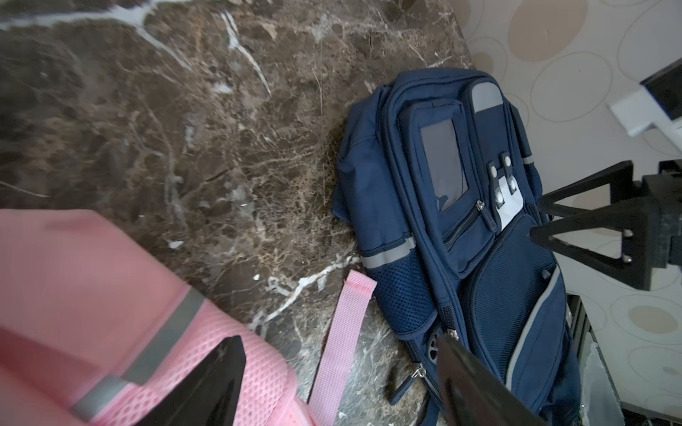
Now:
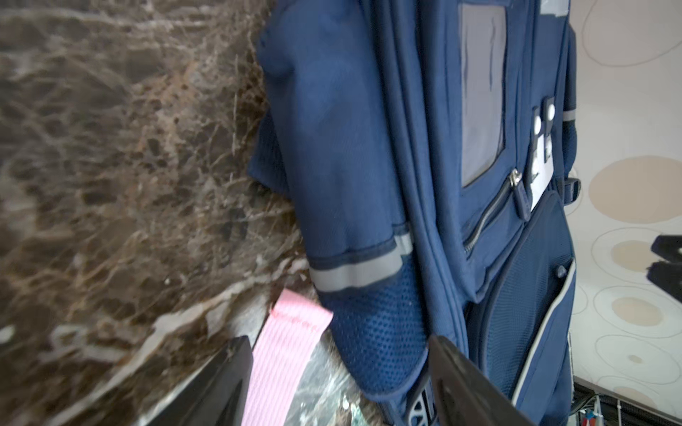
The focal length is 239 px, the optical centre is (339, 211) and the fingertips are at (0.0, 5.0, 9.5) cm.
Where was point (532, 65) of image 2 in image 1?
[478, 140]
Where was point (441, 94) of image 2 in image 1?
[417, 170]
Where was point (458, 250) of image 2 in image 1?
[441, 246]
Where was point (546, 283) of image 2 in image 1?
[533, 281]
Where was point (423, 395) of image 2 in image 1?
[436, 338]
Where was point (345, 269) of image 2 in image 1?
[381, 254]
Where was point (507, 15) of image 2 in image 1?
[453, 122]
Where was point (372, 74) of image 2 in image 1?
[385, 166]
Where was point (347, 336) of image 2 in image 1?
[385, 294]
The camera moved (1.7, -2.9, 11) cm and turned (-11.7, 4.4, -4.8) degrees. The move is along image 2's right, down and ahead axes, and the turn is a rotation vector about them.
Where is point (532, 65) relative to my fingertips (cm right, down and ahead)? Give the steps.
In image 1: (478, 140)
Lens distortion: small
Without the rotation = (478, 140) rotated by (11.7, -4.4, 4.8) degrees = (472, 99)
Parallax in x = 472 − 532 = -60 px
Pixels from centre = 472 − 339 = 133 px
Depth = (focal length × move right − pixels from centre × move ahead) / parallax = (239 × 1.7 − 133 × 11) / (-60) = (406.3 − 1463) / (-60) = -1056.7 / (-60) = 17.6 cm
Right of the camera ≈ 14.3 cm
Down from the camera ≈ -10.2 cm
Offset = (right, down, depth) − fingertips = (14.3, -10.2, 17.6) − (0.0, 5.0, 9.5) = (14.3, -15.2, 8.1) cm
Would closing now pinch that exact spot? no
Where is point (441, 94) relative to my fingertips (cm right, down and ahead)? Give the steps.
In image 1: (417, 170)
Lens distortion: small
Without the rotation = (417, 170) rotated by (11.7, -4.4, 4.8) degrees = (406, 125)
Parallax in x = 406 − 441 = -35 px
Pixels from centre = 406 − 339 = 67 px
Depth = (focal length × move right − pixels from centre × move ahead) / parallax = (239 × 1.7 − 67 × 11) / (-35) = (406.3 − 737) / (-35) = -330.7 / (-35) = 9.4 cm
Right of the camera ≈ 4.1 cm
Down from the camera ≈ -4.4 cm
Offset = (right, down, depth) − fingertips = (4.1, -4.4, 9.4) − (0.0, 5.0, 9.5) = (4.1, -9.4, -0.1) cm
Would closing now pinch that exact spot? no
